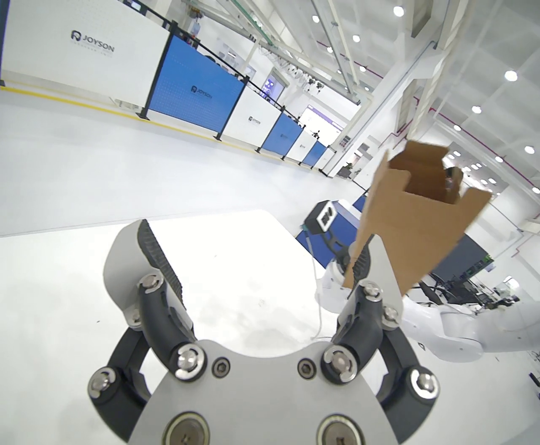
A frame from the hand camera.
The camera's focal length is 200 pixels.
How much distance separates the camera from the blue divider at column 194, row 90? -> 284.1 cm
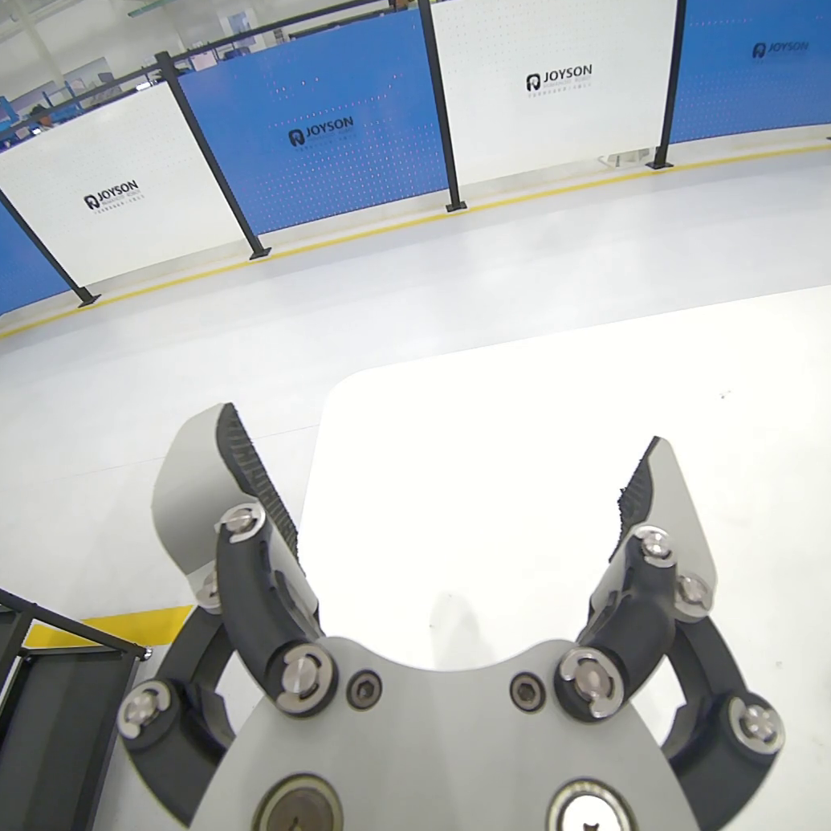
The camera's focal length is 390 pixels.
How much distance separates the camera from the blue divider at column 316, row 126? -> 220.7 cm
